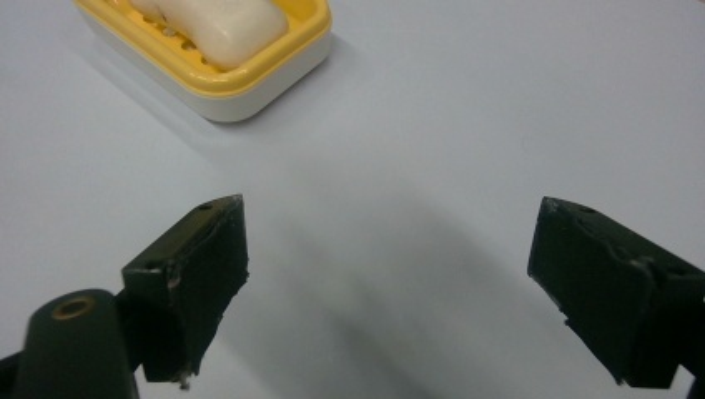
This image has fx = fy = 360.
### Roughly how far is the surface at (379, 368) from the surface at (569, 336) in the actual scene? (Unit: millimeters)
Close to 89 mm.

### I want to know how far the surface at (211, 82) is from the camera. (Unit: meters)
About 0.167 m from the camera.

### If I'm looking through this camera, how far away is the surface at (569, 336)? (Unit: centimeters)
16.5 cm or so.

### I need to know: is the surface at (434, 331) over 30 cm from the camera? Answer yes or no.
no

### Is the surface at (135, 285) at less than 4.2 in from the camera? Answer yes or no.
yes

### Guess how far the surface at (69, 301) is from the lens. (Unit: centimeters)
The surface at (69, 301) sits about 6.1 cm away.

